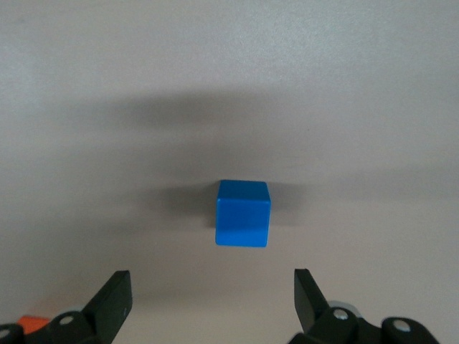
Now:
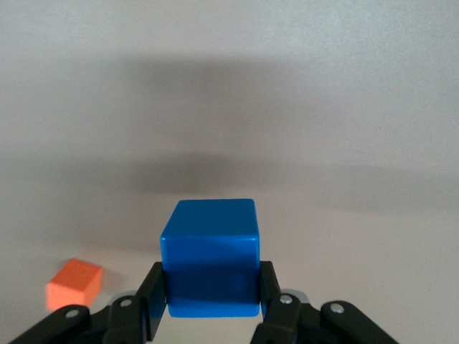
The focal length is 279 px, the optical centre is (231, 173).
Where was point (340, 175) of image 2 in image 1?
[280, 183]
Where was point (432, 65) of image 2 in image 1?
[341, 62]
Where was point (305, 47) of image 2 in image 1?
[216, 61]
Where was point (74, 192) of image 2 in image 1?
[11, 242]
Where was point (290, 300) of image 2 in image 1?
on the gripper
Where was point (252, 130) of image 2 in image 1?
[182, 150]
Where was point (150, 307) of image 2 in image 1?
on the gripper
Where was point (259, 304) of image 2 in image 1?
on the gripper
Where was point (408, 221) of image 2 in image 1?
[359, 220]
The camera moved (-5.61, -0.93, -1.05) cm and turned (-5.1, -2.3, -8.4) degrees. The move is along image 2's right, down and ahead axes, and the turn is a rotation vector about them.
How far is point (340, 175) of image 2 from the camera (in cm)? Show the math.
In image 1: (280, 183)
Lens distortion: small
Corrected for the turn = (280, 183) rotated by (5.1, 2.3, 8.4) degrees = (291, 166)
Shift in x = 291 - 340 = -49 px
Pixels from centre = 291 - 231 = 60 px
Depth = (focal length × move right - pixels from centre × move ahead) / shift = (279 × (-5.61) - 60 × (-1.05)) / (-49) = (-1565.19 - (-63)) / (-49) = -1502.19 / (-49) = 30.7 cm
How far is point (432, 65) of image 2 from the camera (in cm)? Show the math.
In image 1: (341, 62)
Lens distortion: small
Corrected for the turn = (341, 62) rotated by (5.1, 2.3, 8.4) degrees = (377, 49)
Shift in x = 377 - 432 = -55 px
Pixels from centre = 377 - 231 = 146 px
Depth = (focal length × move right - pixels from centre × move ahead) / shift = (279 × (-5.61) - 146 × (-1.05)) / (-55) = (-1565.19 - (-153.3)) / (-55) = -1411.89 / (-55) = 25.7 cm
